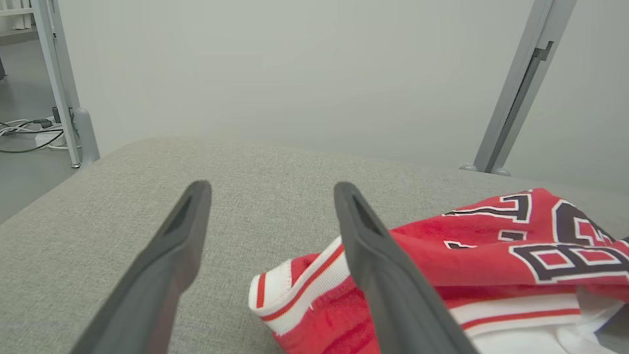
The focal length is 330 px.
What's the distance to the surface at (619, 2) from the camera position? I need it in inches. Just the number.
Answer:
22.3
please estimate depth for the surface at (396, 209)
I need it in inches. Just the number.
Answer:
13.0
What's the distance from my viewpoint to the surface at (498, 323)? I need it in inches. Just the number.
Answer:
7.9
How do the surface at (493, 128) and the surface at (26, 116) compare, which is closer to the camera?
Answer:
surface at (493, 128)
Any idea how far the surface at (493, 128) is from the surface at (26, 116)? I need it in inches. Just the number.
Answer:
69.7
Estimate the true distance between the surface at (619, 2) and the surface at (262, 260). I need it in inches. Just the number.
Answer:
28.9
How much distance lies between the surface at (522, 340) and the surface at (498, 323), point to point? I need it in inches. Just the number.
Answer:
0.6
I'd like the distance from the camera to the surface at (522, 340). I need it in inches. Just the number.
Answer:
7.7
